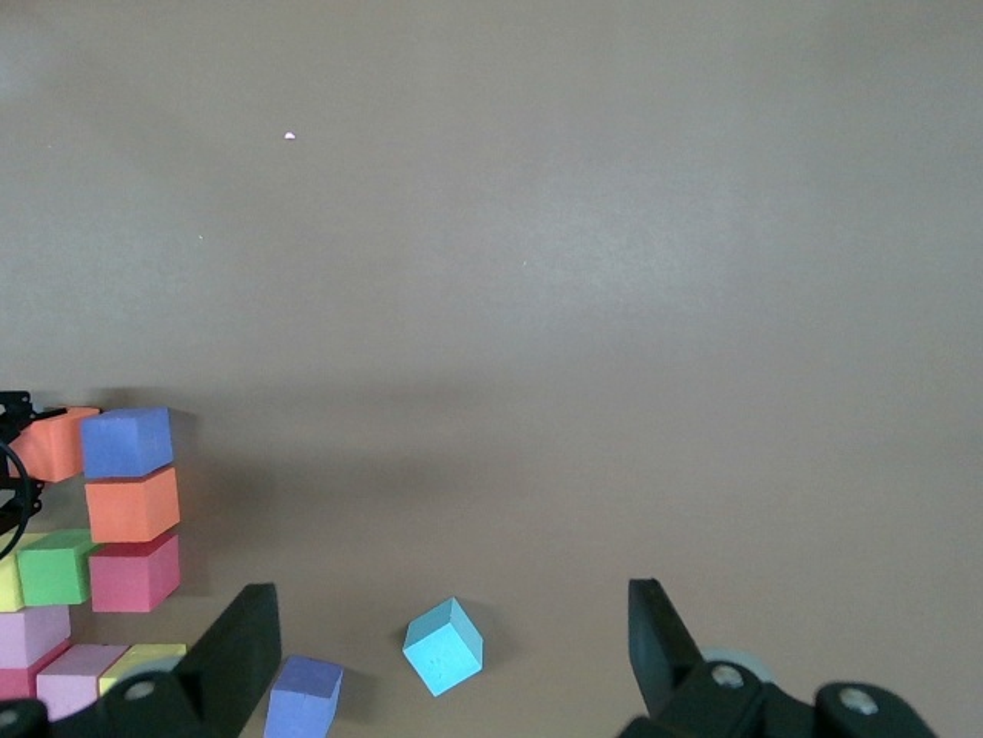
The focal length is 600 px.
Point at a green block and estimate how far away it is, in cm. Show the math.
Position in the image: (52, 565)
Edges: (56, 532), (60, 604)
Span in pixels = sqrt((60 - 56)^2 + (604 - 532)^2) = 72 px
True span: about 7.6 cm
Depth = focal length * true span / span in pixels = 600 * 7.6 / 72 = 63.3 cm
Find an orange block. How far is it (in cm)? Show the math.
Position in the image: (131, 511)
Edges: (129, 480), (141, 542)
Span in pixels = sqrt((141 - 129)^2 + (542 - 480)^2) = 63 px
True span: about 6.4 cm
Depth = focal length * true span / span in pixels = 600 * 6.4 / 63 = 61.0 cm
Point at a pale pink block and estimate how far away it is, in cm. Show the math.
Position in the image: (33, 631)
Edges: (35, 608), (35, 661)
Span in pixels = 661 - 608 = 53 px
True span: about 5.6 cm
Depth = focal length * true span / span in pixels = 600 * 5.6 / 53 = 63.4 cm
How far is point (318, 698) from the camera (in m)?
0.620
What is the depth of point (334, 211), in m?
0.615
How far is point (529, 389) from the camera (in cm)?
63.1
